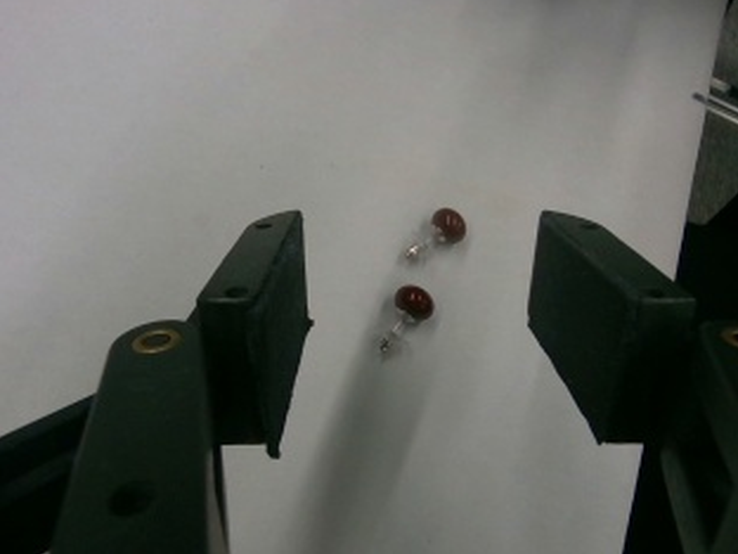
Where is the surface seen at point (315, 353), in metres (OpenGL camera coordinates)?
(-0.014, -0.021, -0.142)

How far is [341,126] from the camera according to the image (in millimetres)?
170

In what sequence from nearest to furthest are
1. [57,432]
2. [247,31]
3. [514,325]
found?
1. [57,432]
2. [514,325]
3. [247,31]

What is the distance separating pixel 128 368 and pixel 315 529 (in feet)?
0.257

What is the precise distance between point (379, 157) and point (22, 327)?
0.367 ft

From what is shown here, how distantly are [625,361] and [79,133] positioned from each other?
0.523 feet

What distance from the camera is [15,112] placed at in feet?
0.512

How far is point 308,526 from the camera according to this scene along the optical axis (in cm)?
12.7

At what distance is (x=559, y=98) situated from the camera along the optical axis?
0.615 feet

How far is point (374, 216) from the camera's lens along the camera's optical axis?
0.525ft

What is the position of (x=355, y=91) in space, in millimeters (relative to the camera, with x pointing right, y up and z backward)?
(-4, 64, -176)

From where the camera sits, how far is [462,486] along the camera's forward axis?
0.135m

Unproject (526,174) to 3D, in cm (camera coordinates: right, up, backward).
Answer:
(5.4, 3.5, -17.3)

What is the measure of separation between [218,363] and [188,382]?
1.1cm

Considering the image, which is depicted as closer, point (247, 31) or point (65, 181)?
point (65, 181)

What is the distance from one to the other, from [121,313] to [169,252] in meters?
0.021

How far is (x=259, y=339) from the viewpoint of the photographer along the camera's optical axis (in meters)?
0.077

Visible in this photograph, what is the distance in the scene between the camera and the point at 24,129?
154 millimetres

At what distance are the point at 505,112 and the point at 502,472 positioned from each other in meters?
0.121

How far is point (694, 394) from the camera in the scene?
7.2 centimetres

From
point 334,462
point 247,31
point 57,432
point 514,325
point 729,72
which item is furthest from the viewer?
point 729,72

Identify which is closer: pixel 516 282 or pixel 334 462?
pixel 334 462

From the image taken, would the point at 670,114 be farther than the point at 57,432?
Yes
